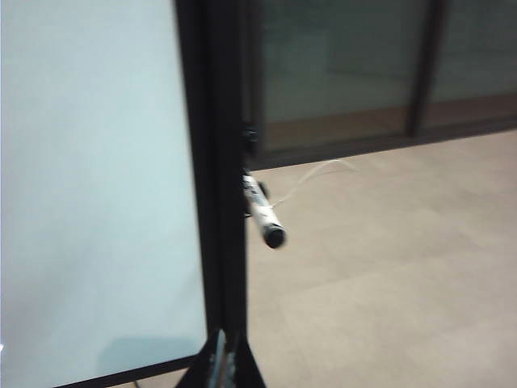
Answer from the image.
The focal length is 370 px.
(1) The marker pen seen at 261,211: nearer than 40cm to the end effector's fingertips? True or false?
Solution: true
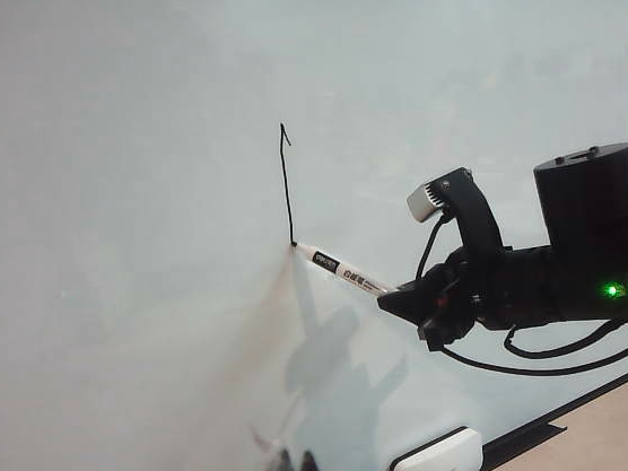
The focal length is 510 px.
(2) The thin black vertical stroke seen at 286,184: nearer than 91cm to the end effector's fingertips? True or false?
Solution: true
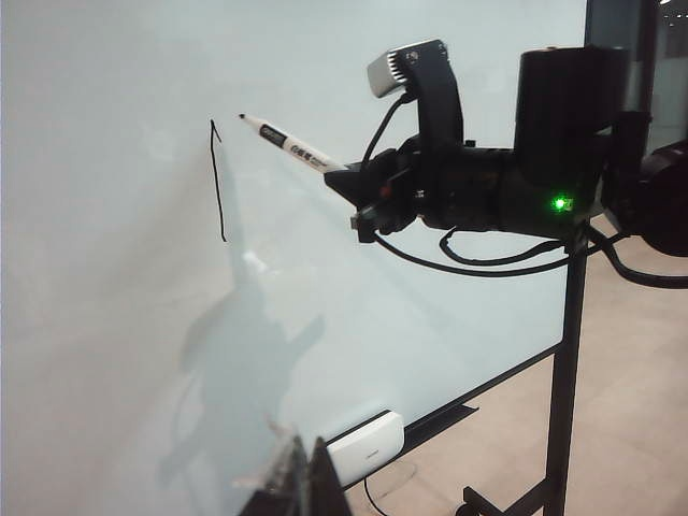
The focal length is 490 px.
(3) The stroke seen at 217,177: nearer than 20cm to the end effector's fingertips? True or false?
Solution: false
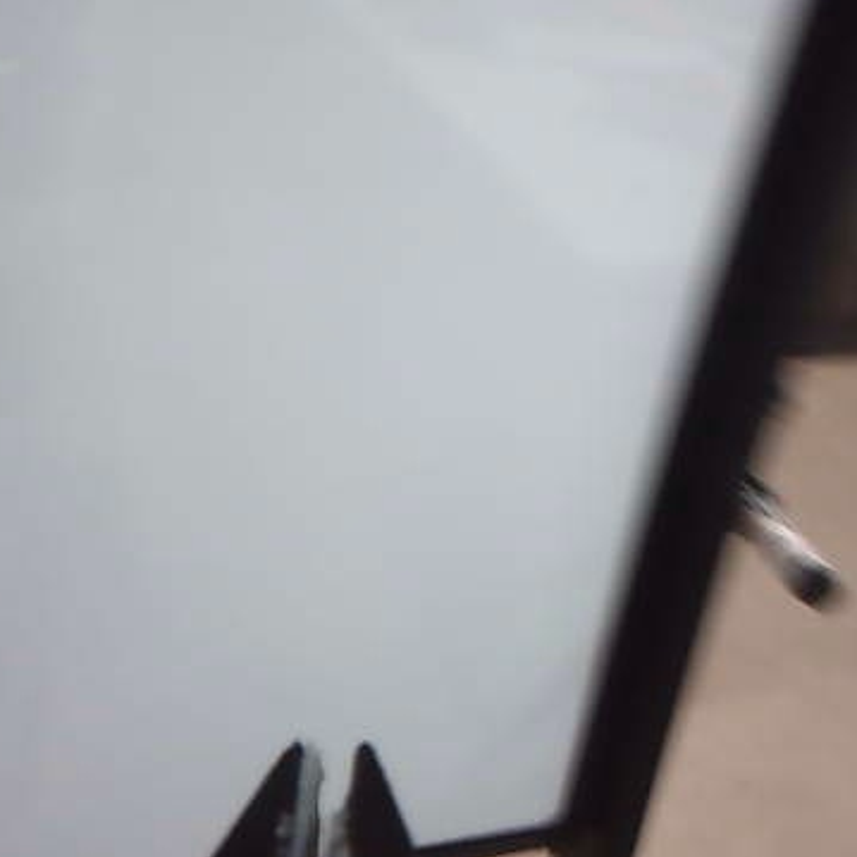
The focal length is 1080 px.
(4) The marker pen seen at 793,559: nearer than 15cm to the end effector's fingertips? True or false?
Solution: false
